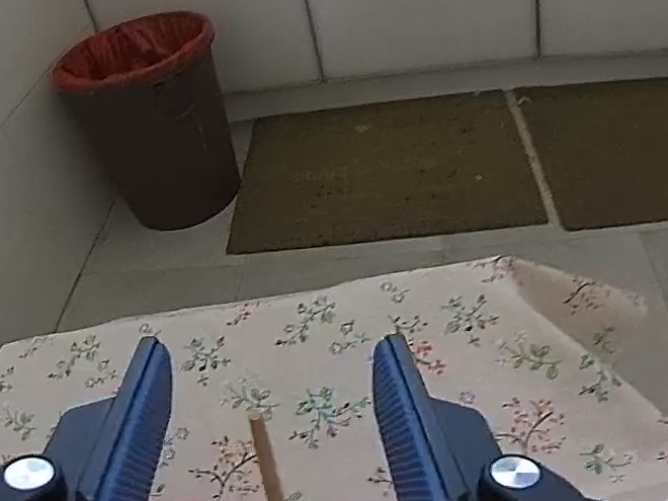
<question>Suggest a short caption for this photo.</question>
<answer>Gripper above a floral cloth</answer>
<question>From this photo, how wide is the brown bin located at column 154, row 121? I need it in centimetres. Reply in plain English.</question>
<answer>The physical width of the brown bin located at column 154, row 121 comes out to 23.2 centimeters.</answer>
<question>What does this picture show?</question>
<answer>It shows a gripper's two fingers over a flower-patterned cloth, with a lined bin and mats on the floor beyond.</answer>
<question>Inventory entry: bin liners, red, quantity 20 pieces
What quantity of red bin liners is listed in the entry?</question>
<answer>20 pieces</answer>
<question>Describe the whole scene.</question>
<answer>Two dark, ridged gripper fingers reach over a pale cloth printed with small sprigs of flowers and leaves, with a thin wooden stick between them. Beyond the cloth is a tiled floor with two brownish mats and a dark bin with a red liner. Pale panels or walls run along the back and left side.</answer>
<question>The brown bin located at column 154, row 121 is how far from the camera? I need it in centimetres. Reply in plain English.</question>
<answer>The camera is separated from the brown bin located at column 154, row 121 by 90.4 centimeters.</answer>
